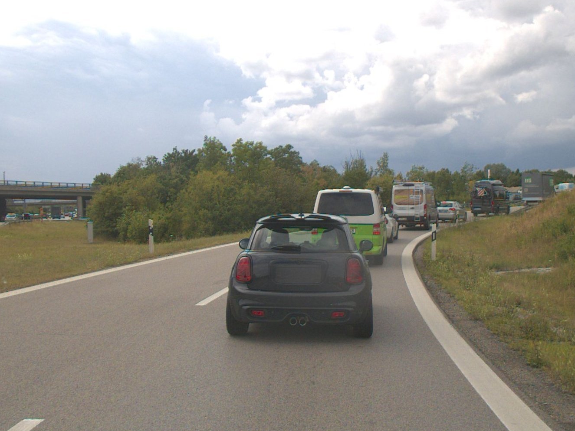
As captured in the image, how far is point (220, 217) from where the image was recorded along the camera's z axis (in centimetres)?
4595

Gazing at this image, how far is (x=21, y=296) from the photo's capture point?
11.8 m

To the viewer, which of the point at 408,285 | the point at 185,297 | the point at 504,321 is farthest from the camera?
the point at 408,285

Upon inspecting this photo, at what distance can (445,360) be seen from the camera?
23.3 ft

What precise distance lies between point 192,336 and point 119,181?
49.3 meters

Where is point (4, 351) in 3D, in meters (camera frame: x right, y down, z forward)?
(-2.96, 1.35, 7.32)

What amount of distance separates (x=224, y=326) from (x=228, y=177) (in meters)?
44.6

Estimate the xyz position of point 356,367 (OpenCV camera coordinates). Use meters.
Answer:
(0.68, 1.41, 6.85)

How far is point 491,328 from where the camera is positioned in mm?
9312

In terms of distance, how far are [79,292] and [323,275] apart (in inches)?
242

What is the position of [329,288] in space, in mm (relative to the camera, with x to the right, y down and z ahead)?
(463, 770, 7787)

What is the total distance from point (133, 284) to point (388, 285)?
5030 mm

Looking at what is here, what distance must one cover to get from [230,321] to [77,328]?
198 cm

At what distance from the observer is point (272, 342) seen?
26.2 ft

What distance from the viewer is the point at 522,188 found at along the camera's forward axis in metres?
73.6

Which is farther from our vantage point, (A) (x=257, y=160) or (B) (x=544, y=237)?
(A) (x=257, y=160)

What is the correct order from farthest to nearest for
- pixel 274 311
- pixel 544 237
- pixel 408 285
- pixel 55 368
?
pixel 544 237 → pixel 408 285 → pixel 274 311 → pixel 55 368

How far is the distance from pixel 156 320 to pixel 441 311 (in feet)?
13.5

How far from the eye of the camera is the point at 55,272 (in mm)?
16098

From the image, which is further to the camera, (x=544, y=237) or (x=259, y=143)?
(x=259, y=143)

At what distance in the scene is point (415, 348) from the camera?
7.67 m

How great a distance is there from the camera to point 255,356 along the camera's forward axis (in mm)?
7683

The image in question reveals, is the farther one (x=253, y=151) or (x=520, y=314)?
(x=253, y=151)
